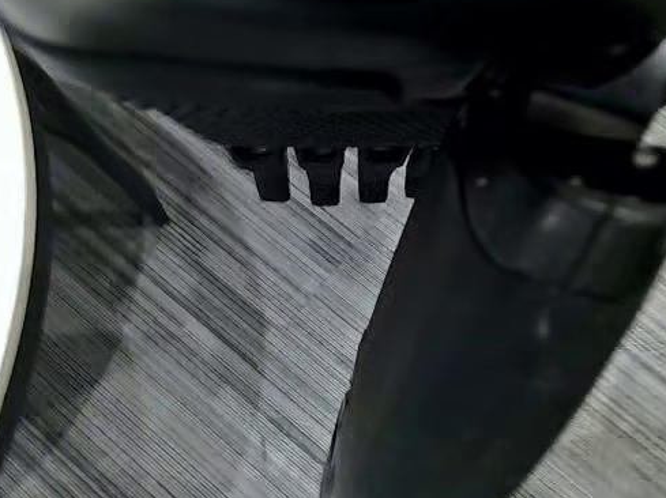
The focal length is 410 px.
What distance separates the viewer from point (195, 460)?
541 millimetres

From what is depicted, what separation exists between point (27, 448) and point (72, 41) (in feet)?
2.165

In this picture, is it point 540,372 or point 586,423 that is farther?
point 586,423

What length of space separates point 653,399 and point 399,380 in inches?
28.56

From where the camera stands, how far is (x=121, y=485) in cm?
52.8

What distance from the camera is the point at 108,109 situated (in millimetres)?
679

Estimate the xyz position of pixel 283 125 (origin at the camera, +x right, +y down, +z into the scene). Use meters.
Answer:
(-0.008, -0.021, 0.072)

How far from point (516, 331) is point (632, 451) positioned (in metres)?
0.711

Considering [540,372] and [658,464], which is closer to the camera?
[540,372]

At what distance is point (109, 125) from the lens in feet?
2.202

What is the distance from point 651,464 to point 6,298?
30.16 inches

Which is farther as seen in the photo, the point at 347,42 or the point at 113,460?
the point at 113,460

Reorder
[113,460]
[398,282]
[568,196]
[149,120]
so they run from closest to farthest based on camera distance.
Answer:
[568,196] < [398,282] < [113,460] < [149,120]

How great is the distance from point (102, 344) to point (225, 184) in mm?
286

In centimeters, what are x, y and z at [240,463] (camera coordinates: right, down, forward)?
(-12.2, 28.4, 54.4)

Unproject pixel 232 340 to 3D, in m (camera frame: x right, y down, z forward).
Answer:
(-0.143, 0.132, 0.589)

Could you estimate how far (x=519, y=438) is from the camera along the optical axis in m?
0.061

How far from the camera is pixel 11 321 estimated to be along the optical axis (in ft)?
0.735

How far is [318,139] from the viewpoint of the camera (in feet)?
0.252

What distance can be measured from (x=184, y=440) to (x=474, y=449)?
1.886ft

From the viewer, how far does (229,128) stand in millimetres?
73

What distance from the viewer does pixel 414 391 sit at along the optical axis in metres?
0.065

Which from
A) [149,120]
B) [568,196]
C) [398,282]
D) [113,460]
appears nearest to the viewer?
[568,196]
